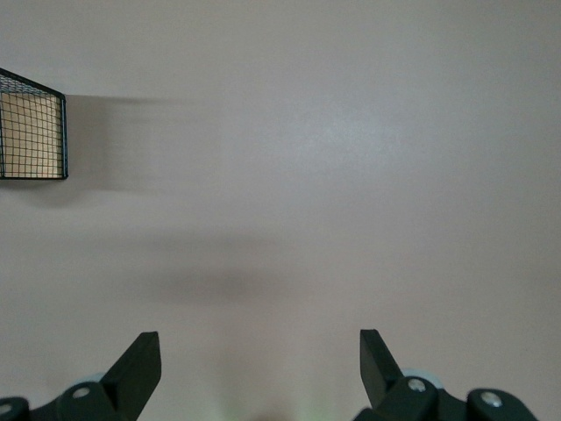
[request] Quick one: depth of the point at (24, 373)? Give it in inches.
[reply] 26.7 in
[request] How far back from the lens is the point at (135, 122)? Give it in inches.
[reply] 24.7 in
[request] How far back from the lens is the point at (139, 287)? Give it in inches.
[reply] 25.9 in
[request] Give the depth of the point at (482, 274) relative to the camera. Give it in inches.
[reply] 25.5 in
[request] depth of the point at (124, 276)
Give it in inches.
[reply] 25.8 in
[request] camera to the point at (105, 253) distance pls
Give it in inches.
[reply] 25.7 in
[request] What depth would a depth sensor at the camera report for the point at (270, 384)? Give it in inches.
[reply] 26.6 in
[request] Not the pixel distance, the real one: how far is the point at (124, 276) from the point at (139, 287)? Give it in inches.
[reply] 1.4 in
